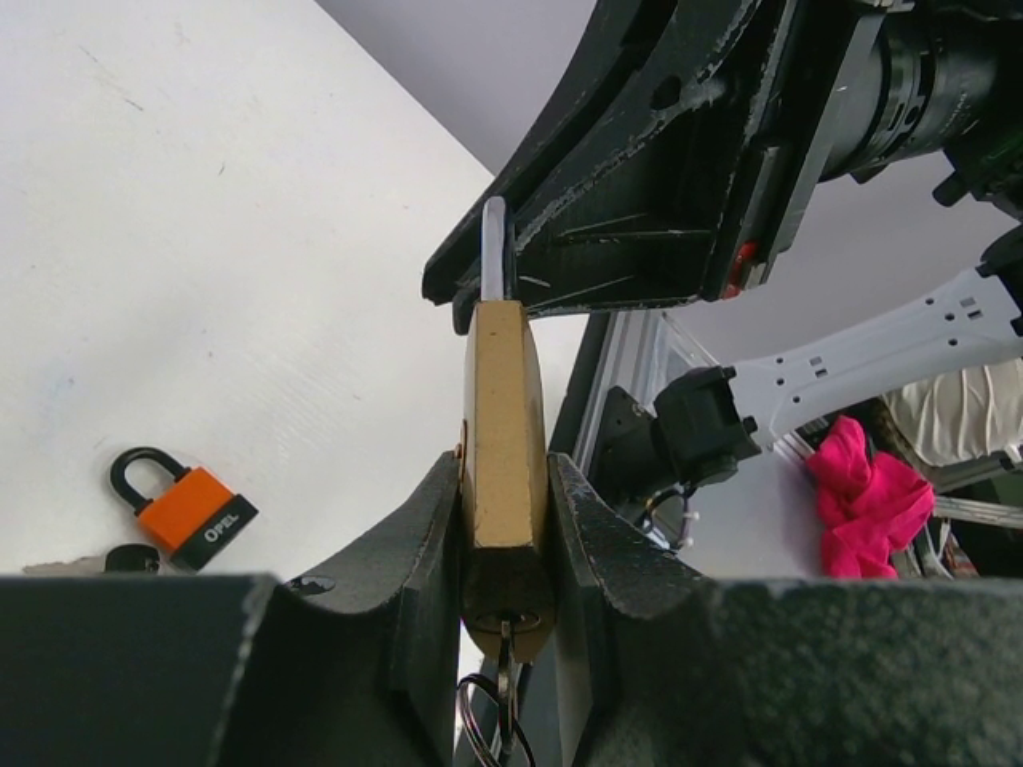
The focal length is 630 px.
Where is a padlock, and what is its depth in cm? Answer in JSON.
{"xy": [197, 518], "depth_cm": 32.4}
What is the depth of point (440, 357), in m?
0.53
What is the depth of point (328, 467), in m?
0.41
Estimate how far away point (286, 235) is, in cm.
47.5
